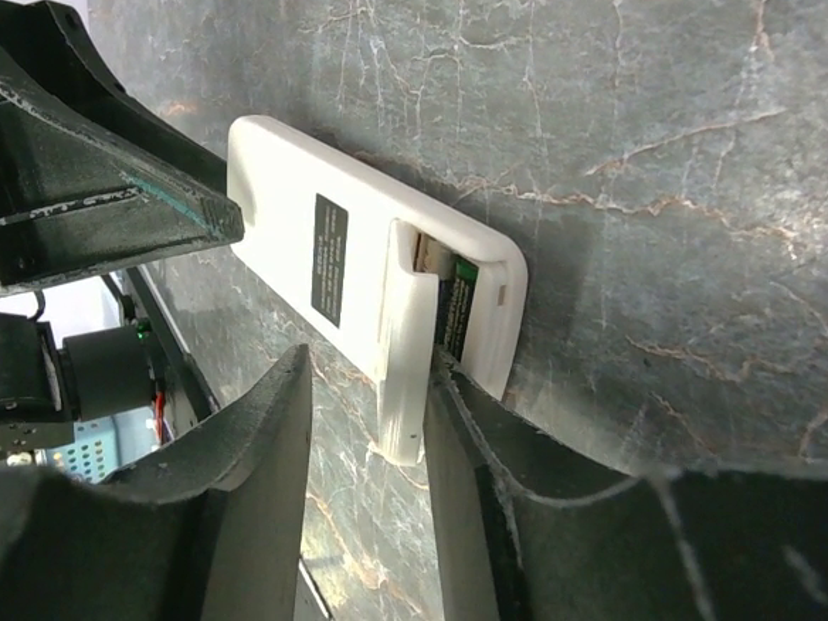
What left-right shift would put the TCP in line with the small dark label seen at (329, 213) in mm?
left 11
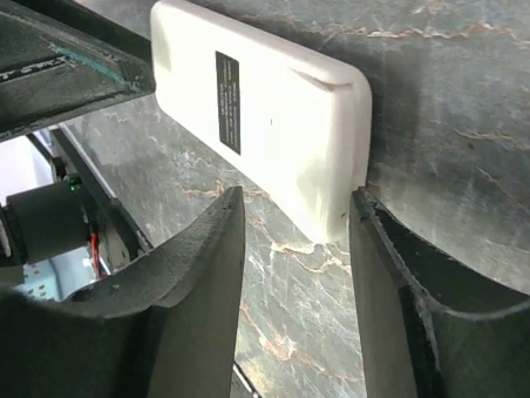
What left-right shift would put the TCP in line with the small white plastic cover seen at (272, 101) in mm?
left 8
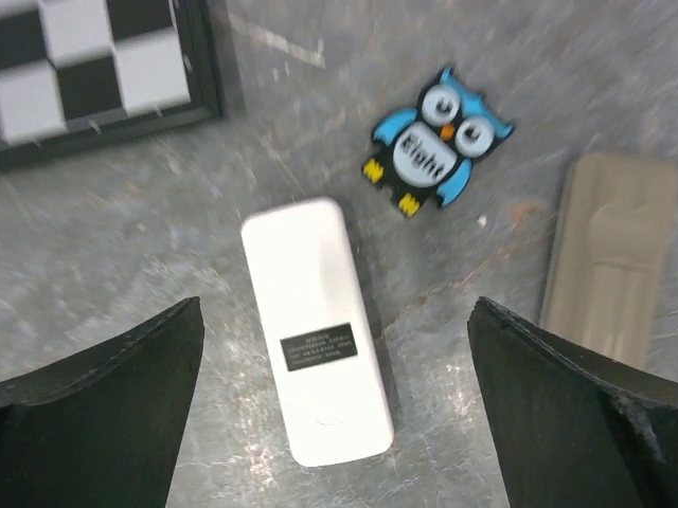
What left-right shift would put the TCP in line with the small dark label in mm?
left 8
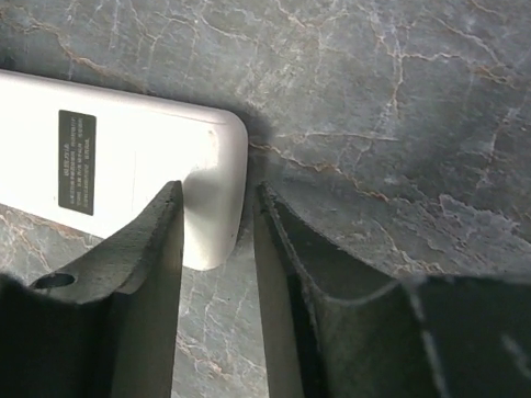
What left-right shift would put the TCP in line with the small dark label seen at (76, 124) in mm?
left 50
